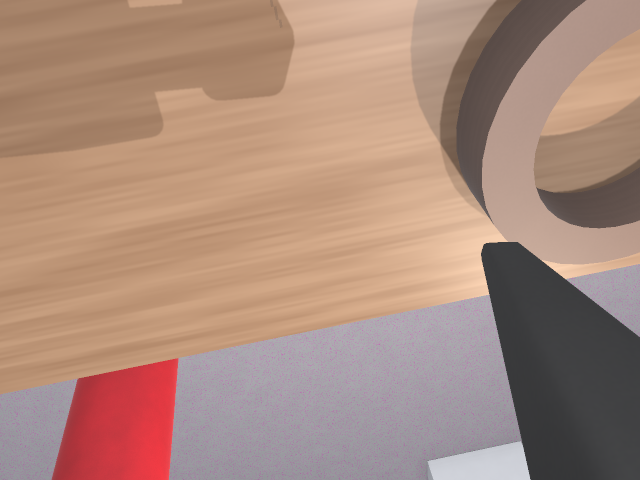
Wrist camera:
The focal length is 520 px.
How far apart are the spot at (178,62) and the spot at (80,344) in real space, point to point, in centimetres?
roughly 13.3 centimetres
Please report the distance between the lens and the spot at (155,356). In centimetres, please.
Roughly 23.6 centimetres from the viewpoint.
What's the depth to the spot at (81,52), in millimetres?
Its depth is about 152 millimetres.
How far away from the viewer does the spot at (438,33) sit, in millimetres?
165 millimetres from the camera.
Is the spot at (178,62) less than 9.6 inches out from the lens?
yes
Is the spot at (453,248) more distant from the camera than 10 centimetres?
yes
